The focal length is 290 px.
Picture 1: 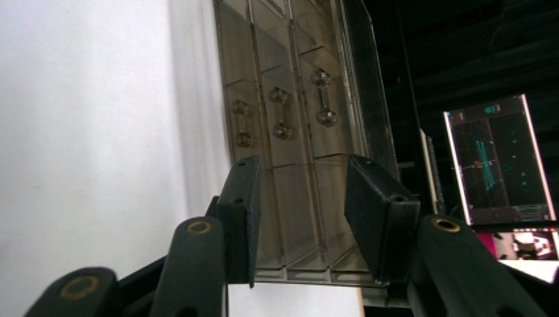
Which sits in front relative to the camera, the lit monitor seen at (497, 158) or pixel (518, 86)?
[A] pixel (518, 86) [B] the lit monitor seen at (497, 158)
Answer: B
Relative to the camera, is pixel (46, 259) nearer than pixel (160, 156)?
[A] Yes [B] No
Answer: A
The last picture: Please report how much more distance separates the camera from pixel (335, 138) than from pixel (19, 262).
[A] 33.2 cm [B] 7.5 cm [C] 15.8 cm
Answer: B
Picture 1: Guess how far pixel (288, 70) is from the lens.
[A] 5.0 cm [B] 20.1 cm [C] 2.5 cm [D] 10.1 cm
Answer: B
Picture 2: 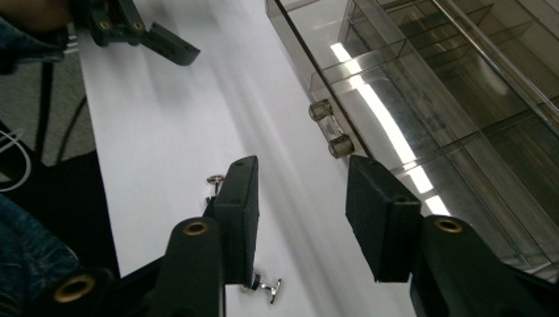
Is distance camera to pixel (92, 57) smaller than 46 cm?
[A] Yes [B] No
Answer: A
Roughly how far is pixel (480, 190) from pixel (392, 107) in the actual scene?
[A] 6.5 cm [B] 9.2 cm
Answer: B
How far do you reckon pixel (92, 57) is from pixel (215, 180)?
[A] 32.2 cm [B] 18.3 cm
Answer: B
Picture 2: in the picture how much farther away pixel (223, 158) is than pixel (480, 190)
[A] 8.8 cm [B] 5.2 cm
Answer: B
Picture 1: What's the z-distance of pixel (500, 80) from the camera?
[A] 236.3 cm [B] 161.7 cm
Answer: B
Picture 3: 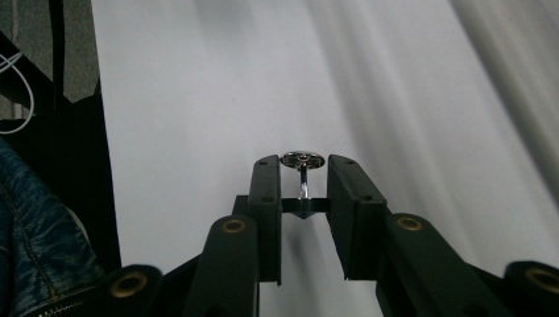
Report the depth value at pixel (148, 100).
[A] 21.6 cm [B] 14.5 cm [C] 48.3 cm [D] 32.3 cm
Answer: B
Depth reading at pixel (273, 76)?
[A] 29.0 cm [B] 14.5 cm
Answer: B
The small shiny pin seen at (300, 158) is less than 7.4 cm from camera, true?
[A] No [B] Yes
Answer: A
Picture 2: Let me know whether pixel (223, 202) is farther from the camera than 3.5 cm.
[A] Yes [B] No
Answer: A
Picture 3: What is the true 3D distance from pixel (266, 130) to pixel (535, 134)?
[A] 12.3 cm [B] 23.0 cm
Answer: A
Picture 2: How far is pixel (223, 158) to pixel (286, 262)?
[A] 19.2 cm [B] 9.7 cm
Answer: B
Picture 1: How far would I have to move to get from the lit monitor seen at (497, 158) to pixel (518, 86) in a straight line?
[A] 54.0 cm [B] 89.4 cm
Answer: A
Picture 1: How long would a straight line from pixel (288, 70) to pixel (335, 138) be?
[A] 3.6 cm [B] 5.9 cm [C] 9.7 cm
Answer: B
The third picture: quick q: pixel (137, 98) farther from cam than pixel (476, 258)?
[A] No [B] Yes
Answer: B
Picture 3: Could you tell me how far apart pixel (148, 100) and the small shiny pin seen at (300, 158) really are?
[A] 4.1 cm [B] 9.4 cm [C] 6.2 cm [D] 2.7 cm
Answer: B
